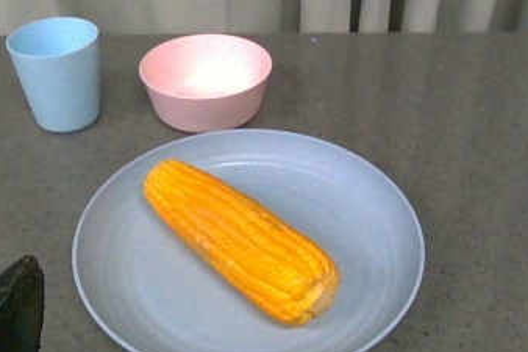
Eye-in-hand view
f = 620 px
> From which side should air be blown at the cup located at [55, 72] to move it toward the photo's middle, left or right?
left
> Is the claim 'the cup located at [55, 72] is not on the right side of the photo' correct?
yes
